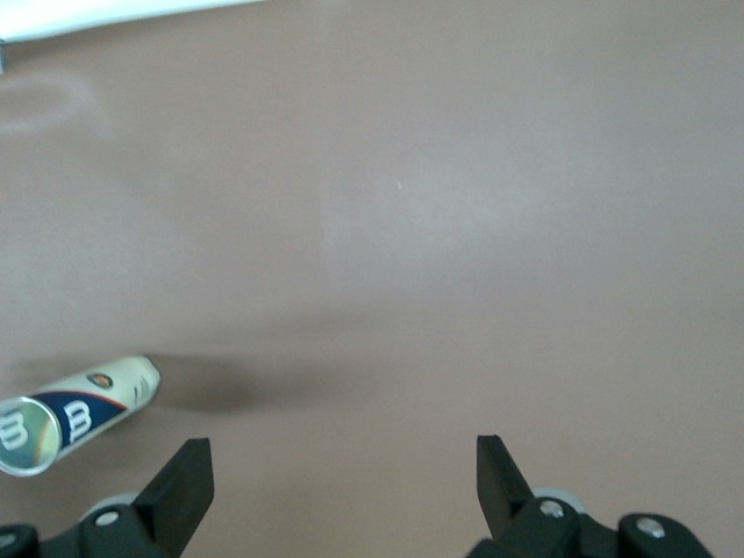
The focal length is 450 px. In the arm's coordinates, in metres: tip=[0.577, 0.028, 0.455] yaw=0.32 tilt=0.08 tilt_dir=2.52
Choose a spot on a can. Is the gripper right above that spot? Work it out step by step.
Can: pixel (48, 423)
Where the gripper would land: (379, 307)
Error right in the image ≈ -0.326 m
Error up in the image ≈ -0.093 m
Image right, in the arm's axes = (cos(yaw), sin(yaw)) = (cos(0.32), sin(0.32)) = (0.949, 0.315)
Image up, in the arm's axes = (-sin(yaw), cos(yaw)) = (-0.315, 0.949)
Move = error right · image right + error up · image up = -0.326 · (0.949, 0.315) + (-0.093) · (-0.315, 0.949) = (-0.280, -0.191) m
Target = tip + move = (0.577, 0.028) + (-0.280, -0.191) = (0.297, -0.163) m
Length of the move = √((-0.280)² + (-0.191)²) = 0.339 m
Lined up (within 0.02 m)? 0.339 ≥ 0.02, so no
